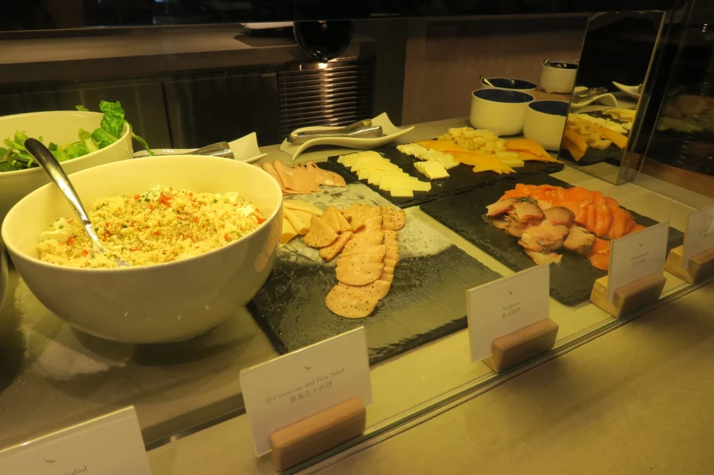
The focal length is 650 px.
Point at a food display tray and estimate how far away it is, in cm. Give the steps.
Location: (506, 245)
Opposite edges: (422, 205), (678, 245)
Apparent span = sqrt((678 - 422)^2 + (245 - 205)^2) = 259 px
Actual span: about 32.6 cm
Distance from the camera = focal length * actual span / apparent span = 650 * 32.6 / 259 = 81.8 cm
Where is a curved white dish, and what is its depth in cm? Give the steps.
Location: (347, 141)
Opposite edges: (279, 148), (413, 128)
Apparent span = sqrt((413 - 279)^2 + (148 - 128)^2) = 135 px
Actual span: about 22.6 cm
Distance from the camera = focal length * actual span / apparent span = 650 * 22.6 / 135 = 108.8 cm
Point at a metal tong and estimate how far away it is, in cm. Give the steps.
Location: (338, 132)
Opposite edges: (288, 137), (381, 128)
Apparent span = sqrt((381 - 288)^2 + (137 - 128)^2) = 93 px
Actual span: about 16.1 cm
Distance from the camera = focal length * actual span / apparent span = 650 * 16.1 / 93 = 112.5 cm
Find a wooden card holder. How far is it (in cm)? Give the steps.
Location: (317, 434)
Opposite edges: (270, 457), (366, 409)
Apparent span = sqrt((366 - 270)^2 + (457 - 409)^2) = 107 px
Actual span: about 8.7 cm
Distance from the camera = focal length * actual span / apparent span = 650 * 8.7 / 107 = 52.9 cm
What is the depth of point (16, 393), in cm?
55.0
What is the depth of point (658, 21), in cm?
86.4
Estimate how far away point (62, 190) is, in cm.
59.2
